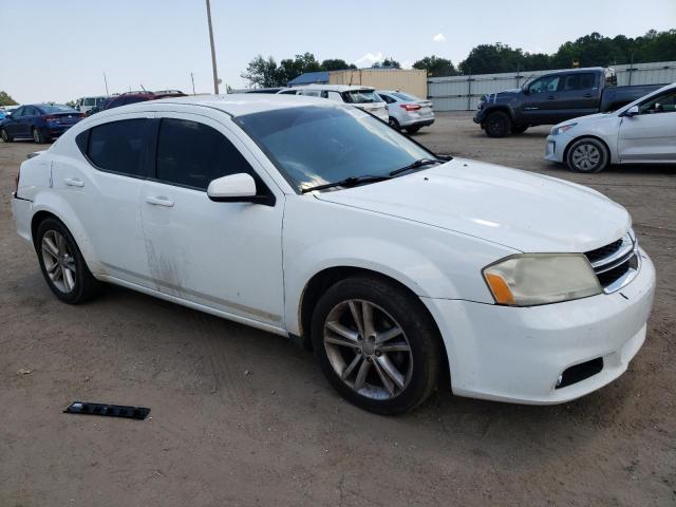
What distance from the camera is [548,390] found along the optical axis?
2477 millimetres

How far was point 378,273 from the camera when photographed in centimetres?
275

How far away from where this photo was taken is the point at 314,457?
2.68 metres

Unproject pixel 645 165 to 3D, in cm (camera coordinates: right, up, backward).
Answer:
(574, 164, -1040)

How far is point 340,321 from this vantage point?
3.02m

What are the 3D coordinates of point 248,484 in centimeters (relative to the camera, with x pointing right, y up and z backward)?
(-40, -104, -252)

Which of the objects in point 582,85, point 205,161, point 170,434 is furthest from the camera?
point 582,85

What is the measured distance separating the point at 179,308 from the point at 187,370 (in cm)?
108

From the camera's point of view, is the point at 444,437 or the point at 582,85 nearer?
the point at 444,437

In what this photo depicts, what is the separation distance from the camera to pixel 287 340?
155 inches

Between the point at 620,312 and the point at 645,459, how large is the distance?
680 millimetres

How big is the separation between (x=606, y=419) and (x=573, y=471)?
482mm

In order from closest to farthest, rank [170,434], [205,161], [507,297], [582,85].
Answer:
[507,297] < [170,434] < [205,161] < [582,85]

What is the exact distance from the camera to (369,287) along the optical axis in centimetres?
275

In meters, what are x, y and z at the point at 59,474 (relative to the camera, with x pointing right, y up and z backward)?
(-1.33, -1.05, -2.66)

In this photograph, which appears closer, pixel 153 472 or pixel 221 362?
pixel 153 472

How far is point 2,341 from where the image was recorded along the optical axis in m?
4.15

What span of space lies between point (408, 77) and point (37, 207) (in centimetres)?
3548

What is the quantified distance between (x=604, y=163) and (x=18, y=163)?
14.6m

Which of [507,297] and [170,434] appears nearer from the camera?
[507,297]

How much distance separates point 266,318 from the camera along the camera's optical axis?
10.8 feet

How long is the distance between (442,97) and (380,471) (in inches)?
1443

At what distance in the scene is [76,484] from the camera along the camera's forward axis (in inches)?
102
